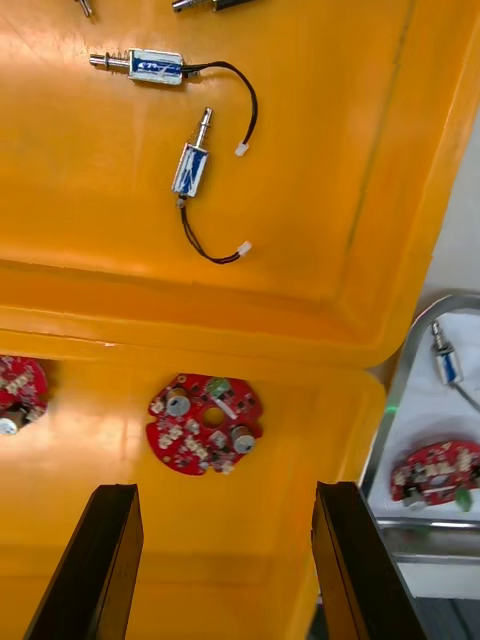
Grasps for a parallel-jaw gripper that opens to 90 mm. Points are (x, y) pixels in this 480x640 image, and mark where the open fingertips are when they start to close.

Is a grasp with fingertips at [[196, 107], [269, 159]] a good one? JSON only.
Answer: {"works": false, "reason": "blocked"}

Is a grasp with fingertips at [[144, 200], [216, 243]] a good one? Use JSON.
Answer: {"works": false, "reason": "misses"}

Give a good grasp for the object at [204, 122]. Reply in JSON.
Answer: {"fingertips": [[165, 148], [221, 170]]}

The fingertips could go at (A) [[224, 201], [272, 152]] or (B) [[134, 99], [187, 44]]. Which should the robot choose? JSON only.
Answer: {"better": "B", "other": "misses"}

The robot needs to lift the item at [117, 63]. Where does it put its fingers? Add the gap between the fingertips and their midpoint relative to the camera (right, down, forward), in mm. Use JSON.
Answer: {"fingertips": [[167, 113], [204, 38]], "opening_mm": 46, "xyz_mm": [-26, -138, 230]}

